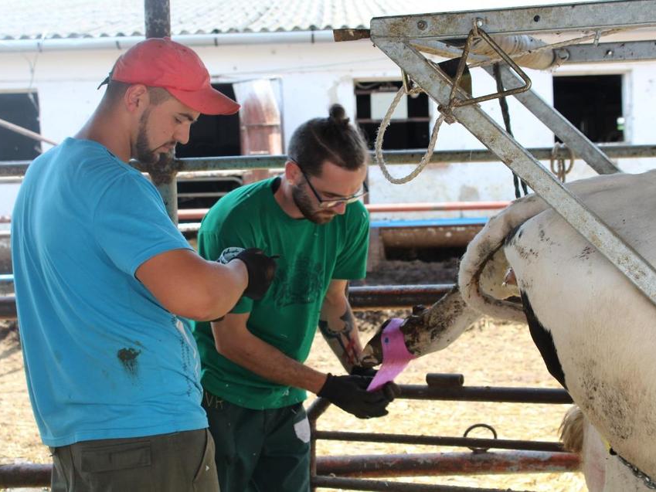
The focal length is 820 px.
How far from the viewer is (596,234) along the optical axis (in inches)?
53.0

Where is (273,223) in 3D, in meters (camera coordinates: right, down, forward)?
(-0.16, -0.06, 2.36)

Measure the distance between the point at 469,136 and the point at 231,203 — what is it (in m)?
9.19

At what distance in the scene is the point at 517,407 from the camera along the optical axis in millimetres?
5697

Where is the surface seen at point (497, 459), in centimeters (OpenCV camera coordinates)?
(56, 71, 273)

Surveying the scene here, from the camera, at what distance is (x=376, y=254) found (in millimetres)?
9984

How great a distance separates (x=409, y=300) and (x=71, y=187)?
1312mm

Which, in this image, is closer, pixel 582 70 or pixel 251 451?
pixel 251 451

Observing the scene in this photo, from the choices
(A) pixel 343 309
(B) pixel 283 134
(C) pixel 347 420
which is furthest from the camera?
(B) pixel 283 134

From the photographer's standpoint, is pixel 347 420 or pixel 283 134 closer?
pixel 347 420

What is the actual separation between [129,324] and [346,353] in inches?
41.7

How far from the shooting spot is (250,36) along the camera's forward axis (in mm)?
10751

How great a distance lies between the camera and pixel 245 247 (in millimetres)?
2289

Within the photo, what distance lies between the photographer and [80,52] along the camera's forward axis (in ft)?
36.2

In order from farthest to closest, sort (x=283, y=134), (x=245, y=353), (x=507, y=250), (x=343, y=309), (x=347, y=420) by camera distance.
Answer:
(x=283, y=134)
(x=347, y=420)
(x=343, y=309)
(x=245, y=353)
(x=507, y=250)

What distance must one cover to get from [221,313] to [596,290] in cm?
74

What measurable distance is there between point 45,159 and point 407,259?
8965mm

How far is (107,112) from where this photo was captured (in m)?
1.79

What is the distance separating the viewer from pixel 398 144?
14459 mm

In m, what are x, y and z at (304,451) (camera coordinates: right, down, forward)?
(-0.07, 0.62, 2.48)

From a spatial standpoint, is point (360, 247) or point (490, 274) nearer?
point (490, 274)

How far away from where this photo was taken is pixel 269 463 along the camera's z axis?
2461 mm

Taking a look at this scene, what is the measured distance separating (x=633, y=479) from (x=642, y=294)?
1.28ft
